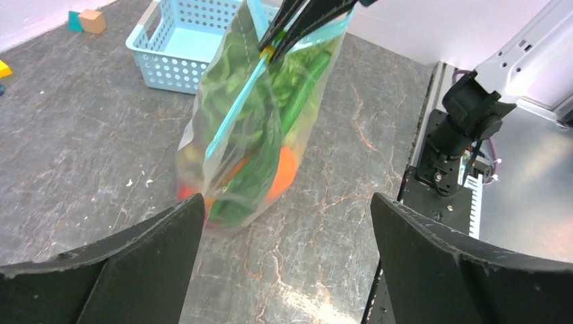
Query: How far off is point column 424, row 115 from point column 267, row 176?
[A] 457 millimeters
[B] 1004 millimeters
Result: A
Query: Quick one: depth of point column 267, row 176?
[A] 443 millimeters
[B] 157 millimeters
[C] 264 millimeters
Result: C
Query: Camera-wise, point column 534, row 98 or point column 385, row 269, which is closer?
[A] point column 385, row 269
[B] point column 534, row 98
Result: A
